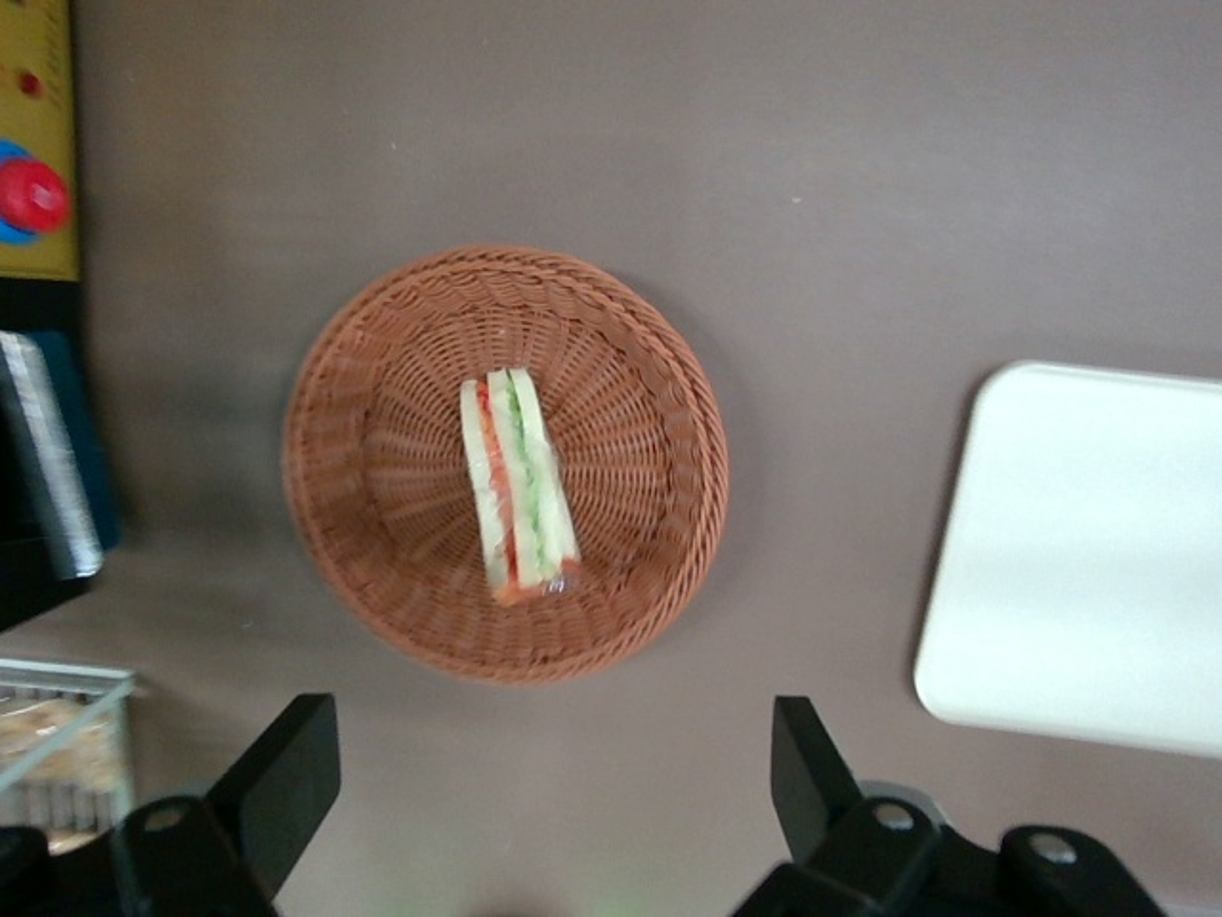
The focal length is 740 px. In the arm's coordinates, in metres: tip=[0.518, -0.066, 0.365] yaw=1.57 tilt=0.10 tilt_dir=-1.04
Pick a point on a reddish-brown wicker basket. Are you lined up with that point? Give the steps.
Reddish-brown wicker basket: at (375, 467)
Spot straight below the gripper: (638, 435)
Error right in the picture ≈ -0.190 m
Error up in the picture ≈ -0.026 m
Picture right, in the arm's axes = (cos(yaw), sin(yaw)) = (cos(1.57), sin(1.57)) = (0.001, 1.000)
Picture up, in the arm's axes = (-sin(yaw), cos(yaw)) = (-1.000, 0.001)
Move = error right * picture right + error up * picture up = -0.190 * (0.001, 1.000) + (-0.026) * (-1.000, 0.001) = (0.026, -0.190) m
Goal = tip + move = (0.518, -0.066) + (0.026, -0.190) = (0.544, -0.256) m
Distance to move = sqrt(0.026^2 + (-0.190)^2) = 0.192 m
Lined up (within 0.02 m)? 0.192 >= 0.02, so no
